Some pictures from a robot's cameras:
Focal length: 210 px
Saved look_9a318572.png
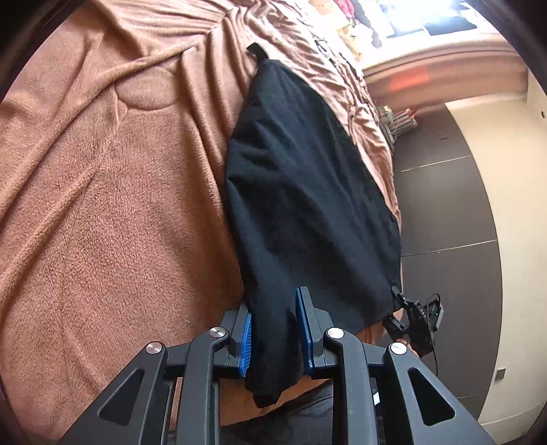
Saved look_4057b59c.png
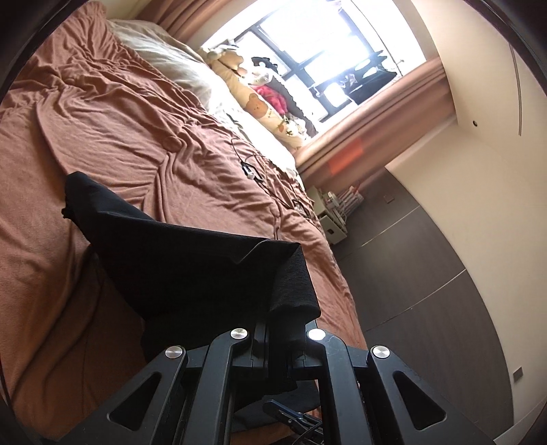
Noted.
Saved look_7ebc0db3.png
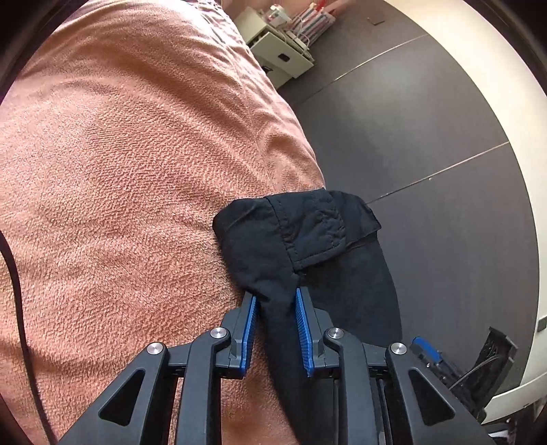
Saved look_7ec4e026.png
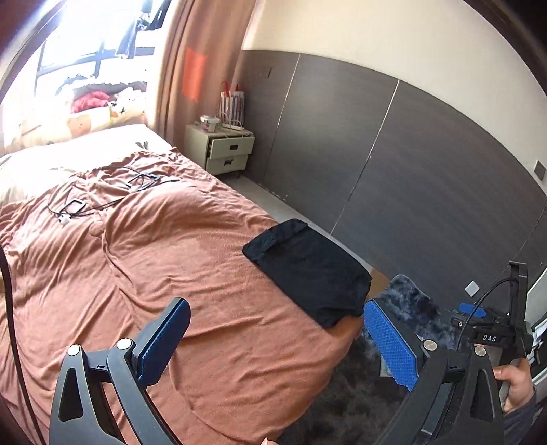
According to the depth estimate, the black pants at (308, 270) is 49.5 cm from the camera.
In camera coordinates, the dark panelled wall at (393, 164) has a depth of 96.5 cm.
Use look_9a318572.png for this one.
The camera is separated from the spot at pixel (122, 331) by 7.7 cm.
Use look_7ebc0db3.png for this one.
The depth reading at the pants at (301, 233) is 13.3 cm.
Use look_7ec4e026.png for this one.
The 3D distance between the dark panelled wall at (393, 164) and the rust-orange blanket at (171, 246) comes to 111.3 cm.
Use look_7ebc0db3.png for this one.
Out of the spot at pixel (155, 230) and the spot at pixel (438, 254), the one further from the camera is the spot at pixel (438, 254).
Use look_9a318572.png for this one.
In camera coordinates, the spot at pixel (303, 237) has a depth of 15.3 cm.
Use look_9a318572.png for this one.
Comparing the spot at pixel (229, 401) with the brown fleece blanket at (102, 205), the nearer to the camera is the brown fleece blanket at (102, 205).
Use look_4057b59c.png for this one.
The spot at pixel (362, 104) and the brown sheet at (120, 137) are 171.1 cm apart.
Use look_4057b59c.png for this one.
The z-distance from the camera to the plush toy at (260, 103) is 133.3 cm.
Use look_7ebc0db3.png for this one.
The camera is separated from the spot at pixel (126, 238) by 8.6 cm.
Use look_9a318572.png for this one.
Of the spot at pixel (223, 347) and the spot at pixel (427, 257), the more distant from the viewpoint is the spot at pixel (427, 257).
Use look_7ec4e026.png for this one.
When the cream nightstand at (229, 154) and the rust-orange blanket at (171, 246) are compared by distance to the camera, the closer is the rust-orange blanket.
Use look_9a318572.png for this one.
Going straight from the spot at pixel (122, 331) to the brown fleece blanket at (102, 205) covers 6.4 cm.
